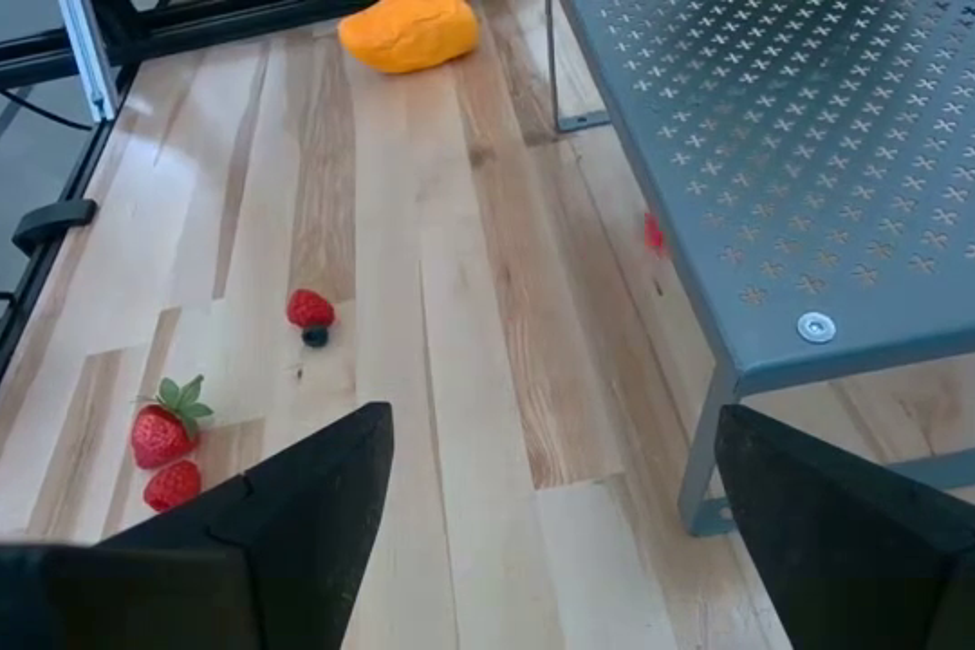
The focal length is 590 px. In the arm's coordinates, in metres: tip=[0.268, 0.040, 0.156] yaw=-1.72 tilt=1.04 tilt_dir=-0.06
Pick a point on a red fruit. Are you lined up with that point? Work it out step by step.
Red fruit: pixel (309, 307)
Going straight down, the gripper lands at: (589, 626)
Gap right in the image ≈ -0.148 m
Gap up in the image ≈ 0.171 m
Image right, in the arm's axes = (cos(yaw), sin(yaw)) = (cos(-1.72), sin(-1.72)) = (-0.149, -0.989)
Image up, in the arm's axes = (-sin(yaw), cos(yaw)) = (0.989, -0.149)
Move = gap right × image right + gap up × image up = -0.148 × (-0.149, -0.989) + 0.171 × (0.989, -0.149) = (0.191, 0.121) m
Target = tip + move = (0.268, 0.040) + (0.191, 0.121) = (0.459, 0.161) m
Distance to move = √(0.191² + 0.121²) = 0.226 m
Lined up (within 0.02 m)? 0.226 ≥ 0.02, so no
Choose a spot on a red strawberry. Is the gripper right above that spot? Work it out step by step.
Red strawberry: pixel (172, 488)
Going straight down, the gripper lands at: (589, 626)
Gap right in the image ≈ -0.195 m
Gap up in the image ≈ 0.063 m
Image right, in the arm's axes = (cos(yaw), sin(yaw)) = (cos(-1.72), sin(-1.72)) = (-0.149, -0.989)
Image up, in the arm's axes = (-sin(yaw), cos(yaw)) = (0.989, -0.149)
Move = gap right × image right + gap up × image up = -0.195 × (-0.149, -0.989) + 0.063 × (0.989, -0.149) = (0.091, 0.183) m
Target = tip + move = (0.268, 0.040) + (0.091, 0.183) = (0.359, 0.223) m
Distance to move = √(0.091² + 0.183²) = 0.204 m
Lined up (within 0.02 m)? 0.204 ≥ 0.02, so no
